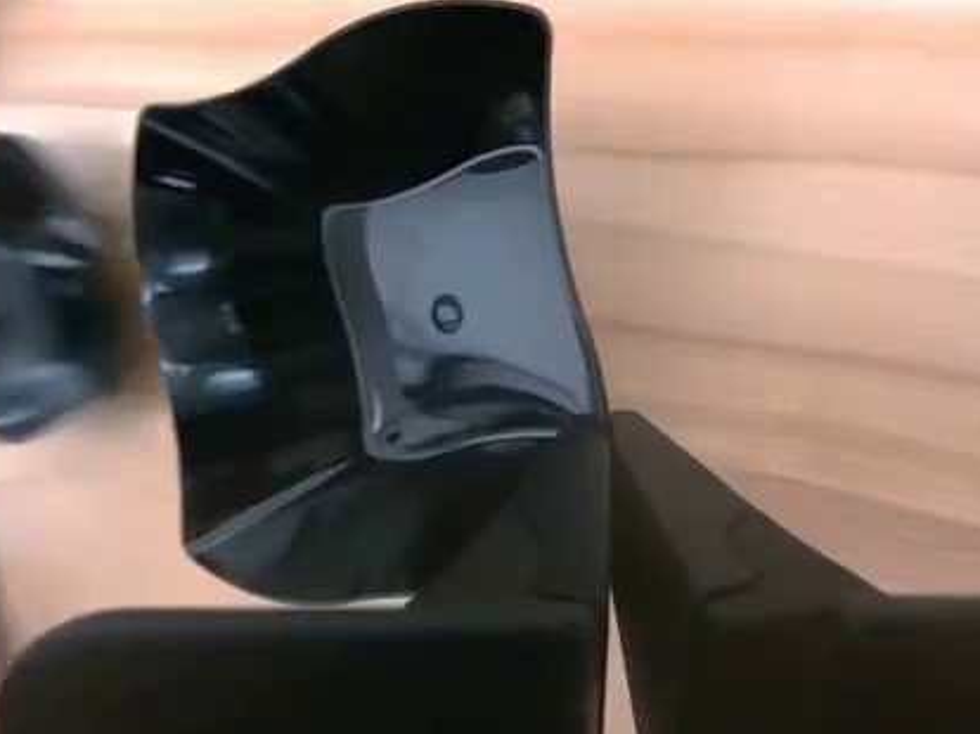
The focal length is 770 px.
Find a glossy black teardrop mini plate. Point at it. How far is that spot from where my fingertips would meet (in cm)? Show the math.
Where the fingertips would meet: at (606, 447), depth ≈ 10.9 cm
Glossy black teardrop mini plate: at (360, 306), depth ≈ 16.1 cm
Forward = object depth − fingertip depth = 16.1 − 10.9 = 5.2 cm
Right of the fingertips ≈ -4.6 cm
Down from the fingertips ≈ -2.1 cm
Distance = √(forward² + right² + down²) = √(5.2² + (-4.6)² + (-2.1)²) = 7.3 cm
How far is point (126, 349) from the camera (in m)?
0.227
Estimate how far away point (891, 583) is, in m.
0.153
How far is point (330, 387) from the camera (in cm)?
16.1
